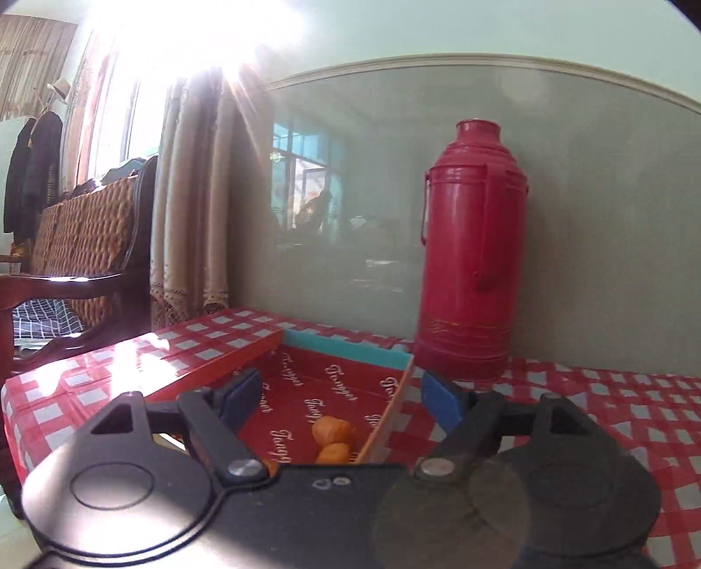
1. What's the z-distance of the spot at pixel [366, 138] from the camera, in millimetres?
around 572 mm
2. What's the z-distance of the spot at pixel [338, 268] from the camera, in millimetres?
around 634 mm
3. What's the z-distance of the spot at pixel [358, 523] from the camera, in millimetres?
around 42 mm
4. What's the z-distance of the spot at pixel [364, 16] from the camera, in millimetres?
around 531 mm
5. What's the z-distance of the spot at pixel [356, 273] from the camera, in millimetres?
around 619 mm
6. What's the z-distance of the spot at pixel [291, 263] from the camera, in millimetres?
around 682 mm
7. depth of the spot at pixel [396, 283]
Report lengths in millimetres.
around 586 mm
